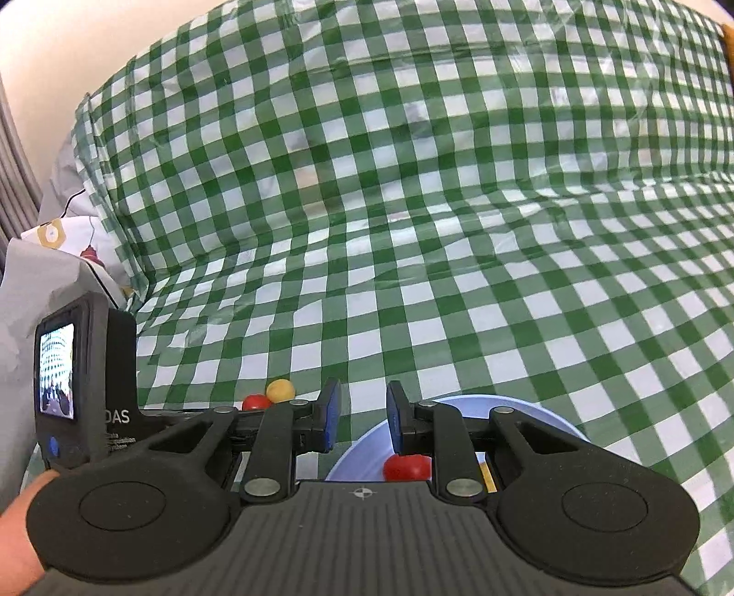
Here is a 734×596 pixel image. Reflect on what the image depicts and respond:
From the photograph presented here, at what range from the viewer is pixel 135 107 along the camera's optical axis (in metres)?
0.42

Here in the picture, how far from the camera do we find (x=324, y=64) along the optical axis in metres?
0.40

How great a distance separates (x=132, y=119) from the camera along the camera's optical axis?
42.3cm

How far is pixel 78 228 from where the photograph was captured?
454mm

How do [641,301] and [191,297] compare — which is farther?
[191,297]

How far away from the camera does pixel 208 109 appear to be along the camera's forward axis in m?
0.43

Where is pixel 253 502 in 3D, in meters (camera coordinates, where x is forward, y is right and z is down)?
(0.051, -0.020, 0.035)

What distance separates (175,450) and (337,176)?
1.577ft

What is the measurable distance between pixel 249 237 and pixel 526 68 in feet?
1.73

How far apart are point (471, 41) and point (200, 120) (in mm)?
433

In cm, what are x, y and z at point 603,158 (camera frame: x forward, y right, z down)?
(44.2, 40.9, -25.4)

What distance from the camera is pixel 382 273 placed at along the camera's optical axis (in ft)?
1.34

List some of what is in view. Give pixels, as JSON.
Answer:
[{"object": "plate", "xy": [541, 412]}]

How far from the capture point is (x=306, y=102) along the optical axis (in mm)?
429

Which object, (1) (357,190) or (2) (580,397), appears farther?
(1) (357,190)

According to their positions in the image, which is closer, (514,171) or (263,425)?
(263,425)

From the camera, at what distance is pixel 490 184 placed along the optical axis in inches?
19.50

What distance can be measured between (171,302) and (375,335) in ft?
1.15
